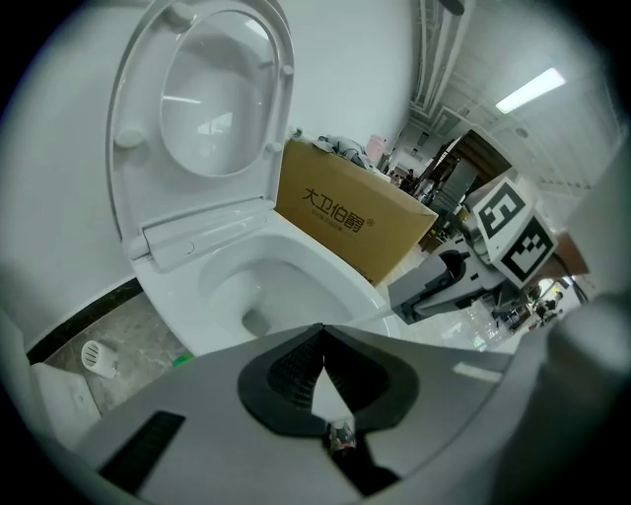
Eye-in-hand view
Q1. Estimate, in the real 3D scene, the distance from the bowl seen at (261, 286) to the point at (407, 314).
A: 81 centimeters
B: 40 centimeters
A1. B

Q2. Identify the one closer to the camera: the point at (428, 147) or the bowl seen at (261, 286).
A: the point at (428, 147)
B: the bowl seen at (261, 286)
A2. B

Q3. What's the straight distance from the point at (205, 251) over to the point at (305, 163)?
A: 96 centimeters
B: 64 centimeters
A3. B

Q4. Which is at less depth: the point at (407, 314) or the point at (205, 251)?
A: the point at (407, 314)
B: the point at (205, 251)
A4. A

Q5. Which one is less deep in the scene, the point at (305, 163) or the point at (242, 174)?
A: the point at (242, 174)
B: the point at (305, 163)
A5. A

